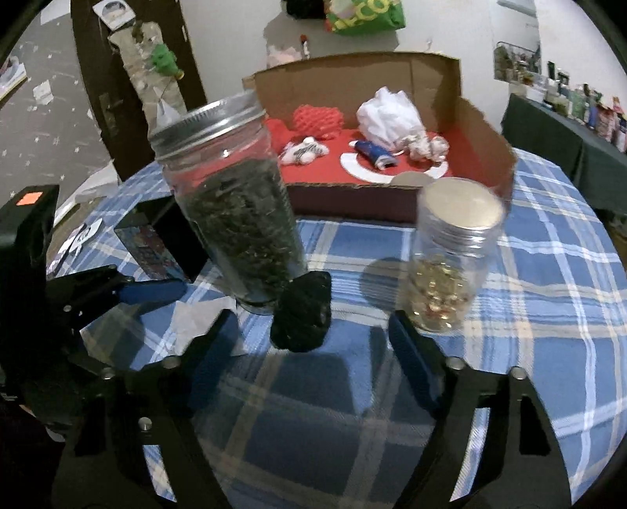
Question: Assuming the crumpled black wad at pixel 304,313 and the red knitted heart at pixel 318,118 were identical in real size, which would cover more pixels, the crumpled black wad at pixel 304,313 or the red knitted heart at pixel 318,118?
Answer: The crumpled black wad.

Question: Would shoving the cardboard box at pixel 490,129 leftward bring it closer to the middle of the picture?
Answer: Yes.

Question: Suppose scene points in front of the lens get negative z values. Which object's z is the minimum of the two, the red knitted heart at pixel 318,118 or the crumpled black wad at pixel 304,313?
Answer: The red knitted heart.

